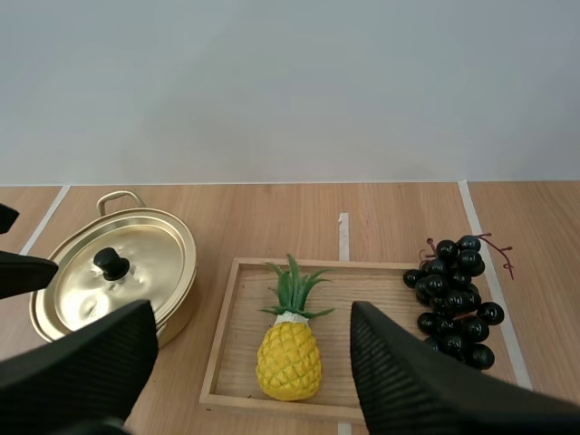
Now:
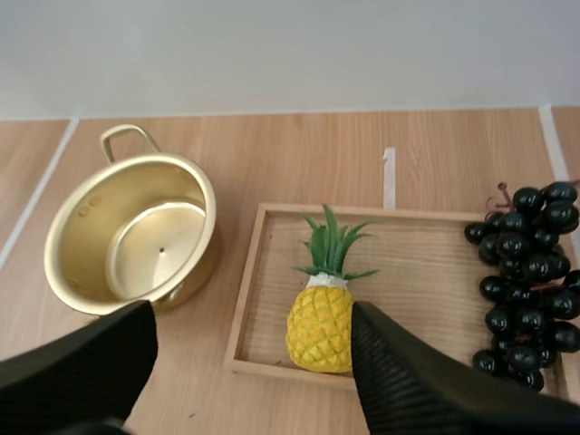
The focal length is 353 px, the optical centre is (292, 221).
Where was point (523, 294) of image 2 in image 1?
[448, 325]
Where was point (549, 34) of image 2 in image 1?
[454, 130]
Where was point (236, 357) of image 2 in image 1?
[211, 392]
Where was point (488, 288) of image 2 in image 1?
[423, 323]
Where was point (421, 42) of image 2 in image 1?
[363, 131]
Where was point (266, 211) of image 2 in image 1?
[240, 264]
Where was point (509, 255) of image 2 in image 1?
[434, 292]
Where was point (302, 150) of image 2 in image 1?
[271, 214]
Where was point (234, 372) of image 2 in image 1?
[208, 409]
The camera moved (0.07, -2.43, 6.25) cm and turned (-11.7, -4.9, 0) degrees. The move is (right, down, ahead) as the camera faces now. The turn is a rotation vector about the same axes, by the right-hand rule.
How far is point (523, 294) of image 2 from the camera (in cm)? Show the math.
Same point in image 1: (448, 325)
Lens distortion: small
Without the rotation = (448, 325) rotated by (11.7, 4.9, 0) degrees = (479, 253)
Shift in x = 479 − 523 = -44 px
Pixels from centre = 479 − 292 = 187 px
Depth = (focal length × move right − pixels from centre × move ahead) / shift = (353 × 0.07 − 187 × 6.25) / (-44) = (24.71 − 1168.75) / (-44) = -1144.04 / (-44) = 26.0 cm
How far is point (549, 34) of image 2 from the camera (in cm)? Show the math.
Same point in image 1: (454, 130)
Lens distortion: small
Without the rotation = (454, 130) rotated by (11.7, 4.9, 0) degrees = (507, 41)
Shift in x = 507 − 549 = -42 px
Pixels from centre = 507 − 292 = 215 px
Depth = (focal length × move right − pixels from centre × move ahead) / shift = (353 × 0.07 − 215 × 6.25) / (-42) = (24.71 − 1343.75) / (-42) = -1319.04 / (-42) = 31.4 cm
